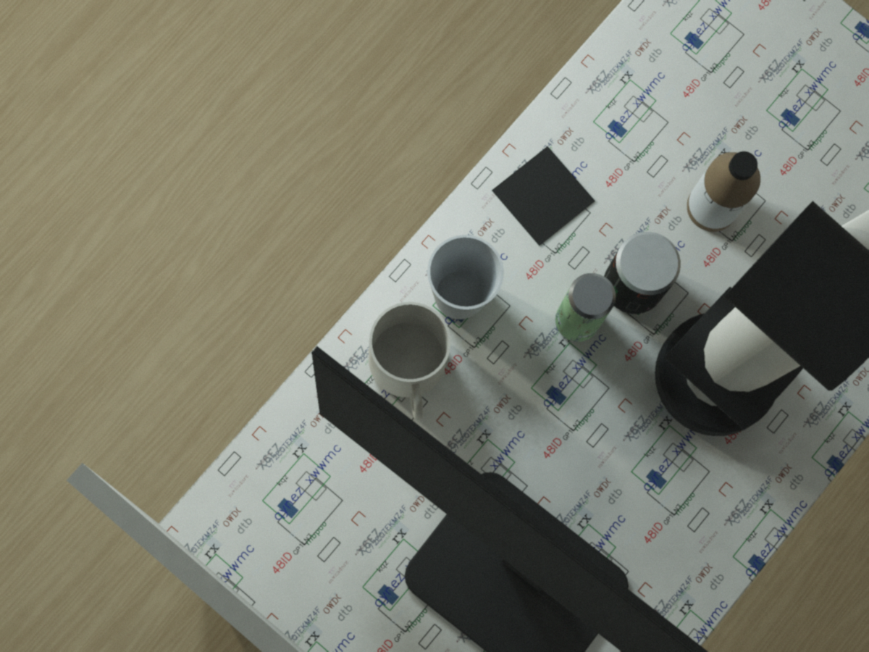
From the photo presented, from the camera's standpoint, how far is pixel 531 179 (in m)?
2.01

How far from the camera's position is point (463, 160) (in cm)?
290.0

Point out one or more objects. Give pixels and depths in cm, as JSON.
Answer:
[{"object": "can", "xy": [643, 272], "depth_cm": 188.2}, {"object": "monitor", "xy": [505, 527], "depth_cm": 156.9}]

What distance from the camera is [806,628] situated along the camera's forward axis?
275.8cm

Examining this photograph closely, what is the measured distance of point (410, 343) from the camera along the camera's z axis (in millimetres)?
1960

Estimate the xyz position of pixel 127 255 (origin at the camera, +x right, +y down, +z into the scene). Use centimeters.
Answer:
(-52.4, -12.0, 283.6)

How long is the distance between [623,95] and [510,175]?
0.18m

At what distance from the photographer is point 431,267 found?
1879mm

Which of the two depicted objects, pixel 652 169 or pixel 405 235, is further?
pixel 405 235

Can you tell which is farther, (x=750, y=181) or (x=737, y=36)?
(x=737, y=36)

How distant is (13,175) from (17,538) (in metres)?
0.62

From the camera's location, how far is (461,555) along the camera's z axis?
1.91 metres

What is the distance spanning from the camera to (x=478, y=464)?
1.94 metres

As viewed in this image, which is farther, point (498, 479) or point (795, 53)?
point (795, 53)

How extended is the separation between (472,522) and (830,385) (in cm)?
45.8

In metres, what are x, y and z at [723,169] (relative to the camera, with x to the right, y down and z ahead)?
(0.326, -0.177, 1.875)

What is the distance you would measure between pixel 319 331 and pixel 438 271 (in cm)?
91.2

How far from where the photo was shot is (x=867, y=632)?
2.76 meters
